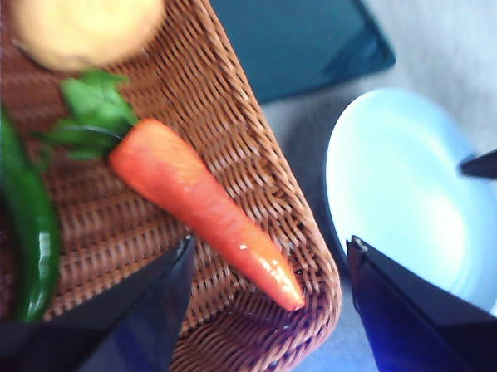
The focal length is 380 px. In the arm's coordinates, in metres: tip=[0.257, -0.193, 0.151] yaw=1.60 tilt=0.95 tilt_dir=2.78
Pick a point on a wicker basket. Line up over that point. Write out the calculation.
Wicker basket: at (275, 181)
Where the gripper would land: (171, 315)
Gap right in the picture: about 0.042 m
Gap up in the picture: about 0.075 m
Picture right, in the arm's axes = (cos(yaw), sin(yaw)) = (cos(1.60), sin(1.60)) = (-0.029, 1.000)
Picture up, in the arm's axes = (-sin(yaw), cos(yaw)) = (-1.000, -0.029)
Move = gap right * picture right + gap up * picture up = 0.042 * (-0.029, 1.000) + 0.075 * (-1.000, -0.029) = (-0.076, 0.040) m
Goal = tip + move = (0.257, -0.193) + (-0.076, 0.040) = (0.181, -0.153) m
Distance to move = sqrt((-0.076)^2 + 0.040^2) = 0.086 m
Lined up to begin with (within 0.02 m)? 0.086 >= 0.02, so no
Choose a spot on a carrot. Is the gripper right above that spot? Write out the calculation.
Carrot: at (199, 203)
Where the gripper would land: (171, 315)
Gap right in the picture: about -0.002 m
Gap up in the picture: about 0.054 m
Picture right, in the arm's axes = (cos(yaw), sin(yaw)) = (cos(1.60), sin(1.60)) = (-0.029, 1.000)
Picture up, in the arm's axes = (-sin(yaw), cos(yaw)) = (-1.000, -0.029)
Move = gap right * picture right + gap up * picture up = -0.002 * (-0.029, 1.000) + 0.054 * (-1.000, -0.029) = (-0.054, -0.004) m
Goal = tip + move = (0.257, -0.193) + (-0.054, -0.004) = (0.203, -0.197) m
Distance to move = sqrt((-0.054)^2 + (-0.004)^2) = 0.054 m
Lined up (within 0.02 m)? 0.054 >= 0.02, so no
